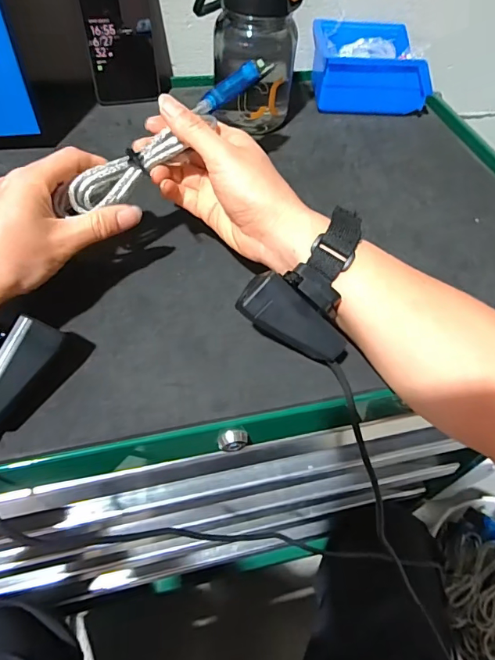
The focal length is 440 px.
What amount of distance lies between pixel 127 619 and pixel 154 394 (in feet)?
2.93

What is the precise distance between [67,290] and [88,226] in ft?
0.25

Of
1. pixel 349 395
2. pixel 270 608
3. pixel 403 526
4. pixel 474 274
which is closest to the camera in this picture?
pixel 349 395

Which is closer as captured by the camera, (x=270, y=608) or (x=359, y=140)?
(x=359, y=140)

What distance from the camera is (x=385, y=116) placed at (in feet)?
1.76

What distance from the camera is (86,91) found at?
52.2cm

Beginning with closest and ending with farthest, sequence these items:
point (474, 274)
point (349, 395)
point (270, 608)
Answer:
1. point (349, 395)
2. point (474, 274)
3. point (270, 608)

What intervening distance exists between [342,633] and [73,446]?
44.1 cm

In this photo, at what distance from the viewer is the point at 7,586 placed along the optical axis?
0.57 metres

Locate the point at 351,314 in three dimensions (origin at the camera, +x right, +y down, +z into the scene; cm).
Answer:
(6.8, -1.2, 29.0)

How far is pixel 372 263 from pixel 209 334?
12.6 centimetres

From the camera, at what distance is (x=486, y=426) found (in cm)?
27.2

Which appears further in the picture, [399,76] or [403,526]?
[403,526]

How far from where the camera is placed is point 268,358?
31.3 centimetres

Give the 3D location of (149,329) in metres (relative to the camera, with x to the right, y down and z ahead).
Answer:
(-0.073, -0.002, 0.327)

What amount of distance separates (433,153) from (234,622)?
0.99m

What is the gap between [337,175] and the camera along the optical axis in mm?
460

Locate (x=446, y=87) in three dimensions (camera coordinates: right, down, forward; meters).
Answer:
(0.304, -0.372, 0.653)

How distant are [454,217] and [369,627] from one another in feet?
1.45

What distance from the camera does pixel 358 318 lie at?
28.8 centimetres

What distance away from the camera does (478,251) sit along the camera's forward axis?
0.40 m

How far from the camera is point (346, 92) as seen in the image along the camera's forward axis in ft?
1.69
